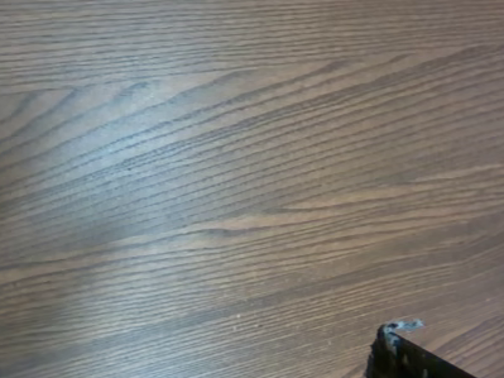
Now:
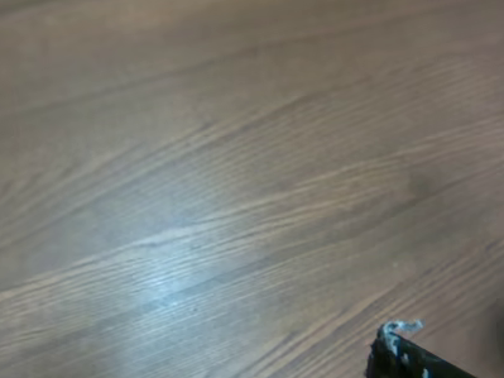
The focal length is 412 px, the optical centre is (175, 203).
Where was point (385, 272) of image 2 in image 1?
[475, 307]
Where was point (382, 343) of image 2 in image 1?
on the gripper
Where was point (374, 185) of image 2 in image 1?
[501, 197]
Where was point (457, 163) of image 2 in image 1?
out of view
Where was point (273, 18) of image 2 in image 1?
out of view
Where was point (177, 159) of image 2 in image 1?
[283, 110]
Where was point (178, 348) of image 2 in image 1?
[230, 371]
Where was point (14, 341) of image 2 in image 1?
[17, 342]
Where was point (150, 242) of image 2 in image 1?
[224, 227]
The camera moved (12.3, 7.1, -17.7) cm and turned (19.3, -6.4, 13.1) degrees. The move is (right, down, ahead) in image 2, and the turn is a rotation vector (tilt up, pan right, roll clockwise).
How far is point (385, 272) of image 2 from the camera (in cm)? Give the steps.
In image 1: (475, 307)
Lens distortion: too large to triangulate
Estimated depth ~ 51.8 cm
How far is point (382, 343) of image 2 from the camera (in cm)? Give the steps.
In image 1: it moves with the camera, so can't triangulate
Estimated depth ~ 9.1 cm
